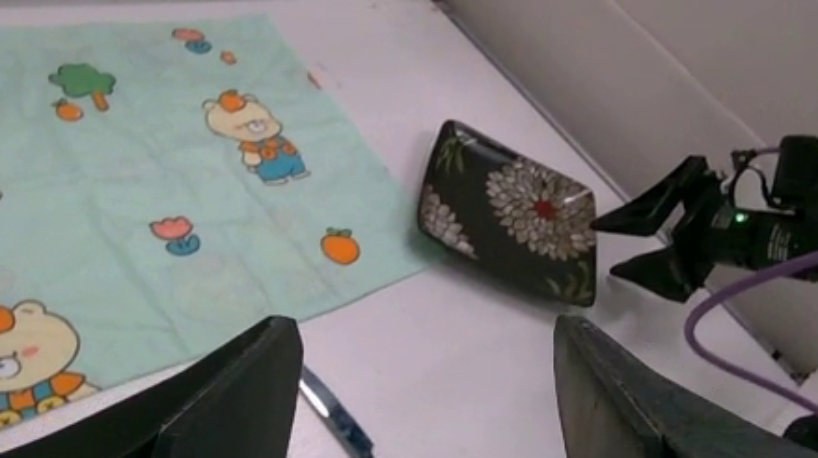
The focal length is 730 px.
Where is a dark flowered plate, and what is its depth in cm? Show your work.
Position in the image: (505, 211)
Edges: (425, 174), (595, 259)
Apparent size = √((595 - 425)² + (259 - 174)²) = 190 px
True size ≈ 19.5 cm
Depth = focal length × true size / apparent size = 730 × 19.5 / 190 = 74.9 cm
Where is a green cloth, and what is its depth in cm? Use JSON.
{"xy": [79, 118], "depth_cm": 59.2}
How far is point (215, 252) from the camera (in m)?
0.568
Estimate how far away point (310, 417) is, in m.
0.514
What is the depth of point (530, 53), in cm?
100.2
